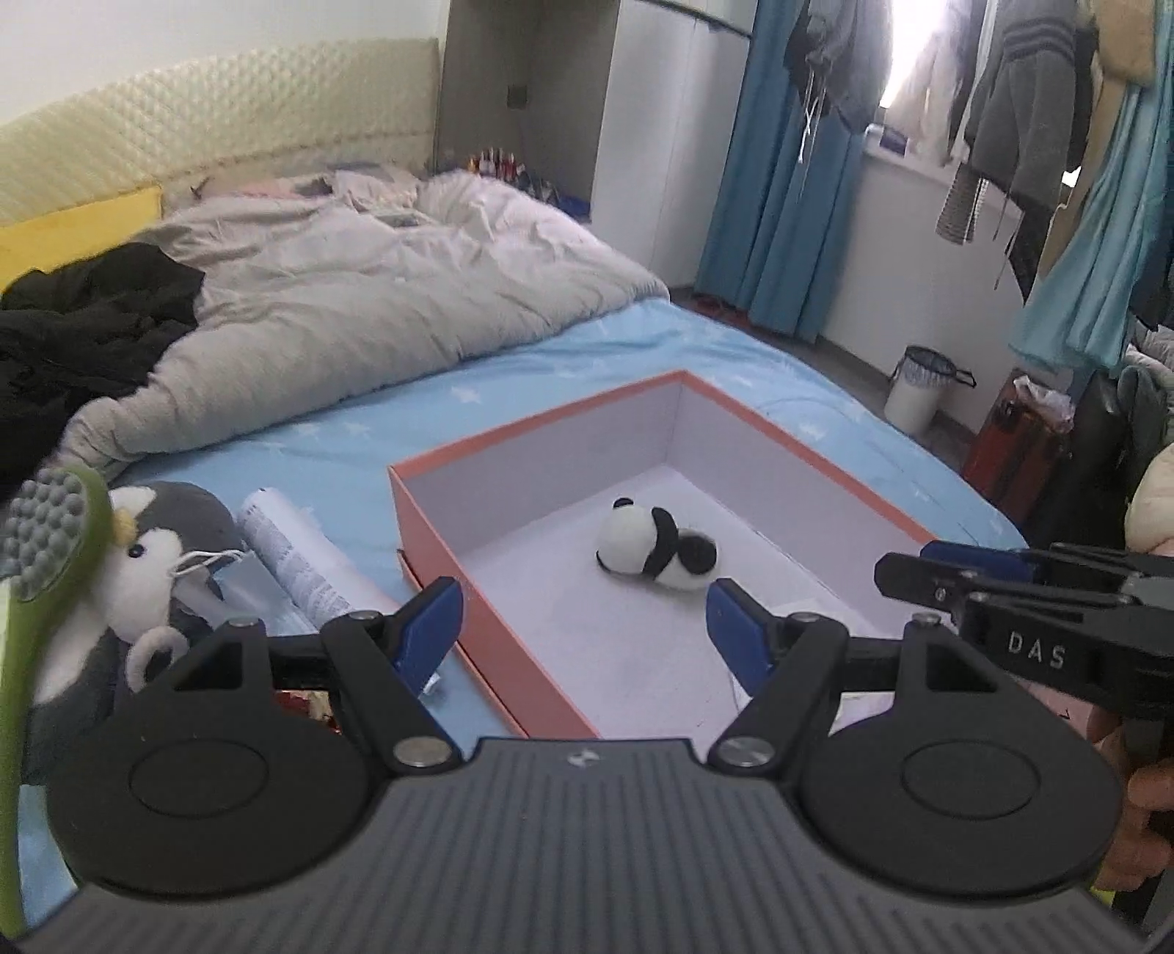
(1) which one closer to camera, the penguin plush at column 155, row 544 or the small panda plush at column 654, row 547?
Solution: the penguin plush
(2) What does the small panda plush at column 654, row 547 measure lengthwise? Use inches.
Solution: roughly 4.0 inches
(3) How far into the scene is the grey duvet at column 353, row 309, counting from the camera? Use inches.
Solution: roughly 23.4 inches
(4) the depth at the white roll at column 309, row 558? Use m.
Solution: roughly 0.373 meters
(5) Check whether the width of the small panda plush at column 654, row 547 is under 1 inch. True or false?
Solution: false
